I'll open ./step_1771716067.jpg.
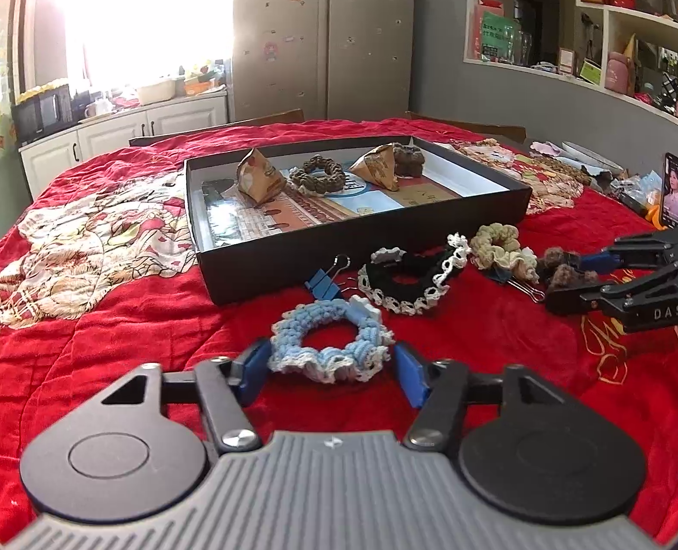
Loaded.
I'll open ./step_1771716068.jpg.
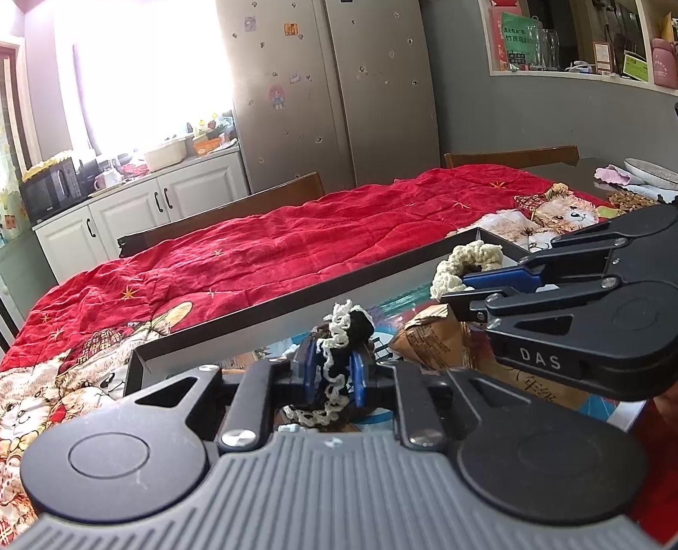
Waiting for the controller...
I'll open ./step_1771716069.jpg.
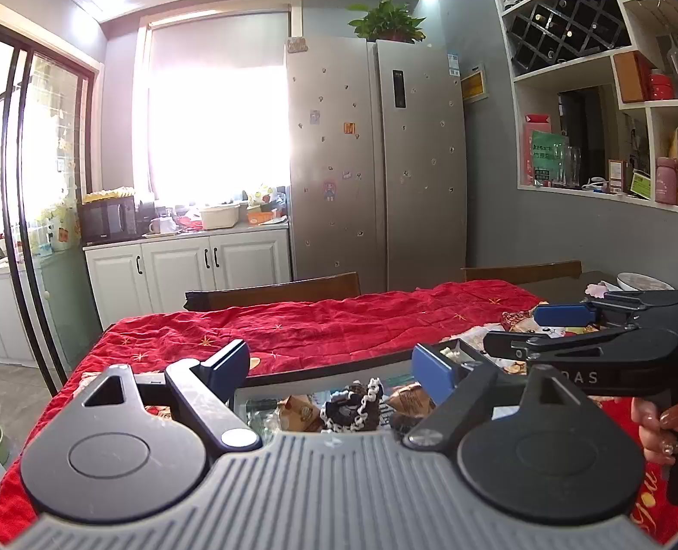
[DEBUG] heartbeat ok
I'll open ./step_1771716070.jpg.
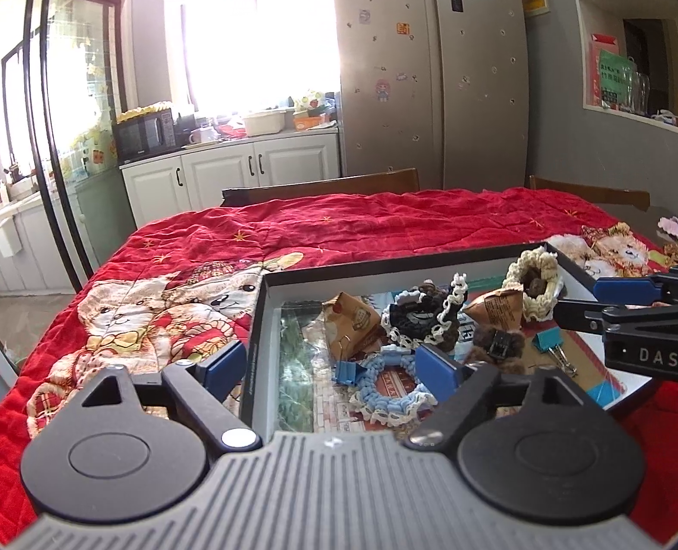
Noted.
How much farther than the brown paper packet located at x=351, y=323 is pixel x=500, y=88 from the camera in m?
0.930 m, approximately.

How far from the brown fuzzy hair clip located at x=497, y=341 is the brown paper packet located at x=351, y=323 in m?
The distance is about 0.108 m.

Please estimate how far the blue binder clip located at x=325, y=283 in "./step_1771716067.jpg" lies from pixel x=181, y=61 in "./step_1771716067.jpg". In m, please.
They're about 2.227 m apart.

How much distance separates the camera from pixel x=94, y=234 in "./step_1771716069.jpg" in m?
It's 1.620 m away.

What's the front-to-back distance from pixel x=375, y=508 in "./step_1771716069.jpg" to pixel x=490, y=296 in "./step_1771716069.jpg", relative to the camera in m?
That's about 0.629 m.

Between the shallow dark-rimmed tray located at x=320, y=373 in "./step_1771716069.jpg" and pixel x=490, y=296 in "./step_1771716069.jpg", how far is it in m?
It comes to 0.467 m.

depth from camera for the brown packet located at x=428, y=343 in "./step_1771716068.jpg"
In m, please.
Roughly 0.188 m from the viewpoint.

